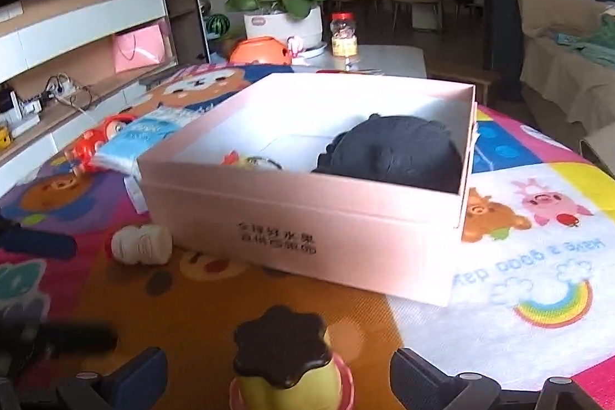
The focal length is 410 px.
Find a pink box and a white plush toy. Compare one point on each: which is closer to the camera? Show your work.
Pink box: pixel (299, 219), depth ~ 21.4 cm
White plush toy: pixel (141, 243), depth ~ 25.8 cm
Depths: 21.4 < 25.8
Closer to the camera: pink box
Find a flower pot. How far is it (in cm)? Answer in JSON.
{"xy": [279, 19], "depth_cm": 109.3}
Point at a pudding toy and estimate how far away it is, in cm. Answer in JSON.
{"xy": [288, 385], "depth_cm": 13.8}
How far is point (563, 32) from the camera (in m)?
1.22
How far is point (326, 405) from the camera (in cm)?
15.2
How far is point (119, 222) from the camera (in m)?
0.32
